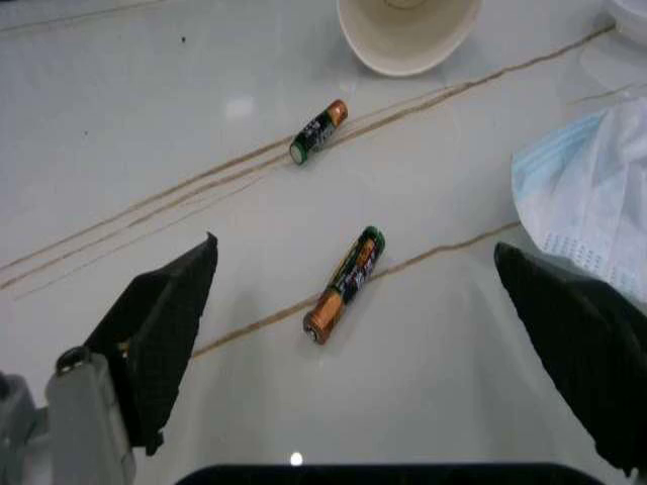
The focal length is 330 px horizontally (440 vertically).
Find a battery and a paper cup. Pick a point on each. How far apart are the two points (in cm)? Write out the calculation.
Battery: at (344, 284), depth ≈ 13.1 cm
Paper cup: at (409, 30), depth ≈ 22.8 cm
Offset in the image plane ≈ 13.5 cm
Depth offset = 22.8 − 13.1 = 9.7 cm
Straight-line distance = √(offset in the image plane² + depth offset²) = √(13.5² + 9.7²) = 16.6 cm
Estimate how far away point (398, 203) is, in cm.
16.3
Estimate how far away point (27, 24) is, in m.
0.375
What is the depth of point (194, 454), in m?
0.106
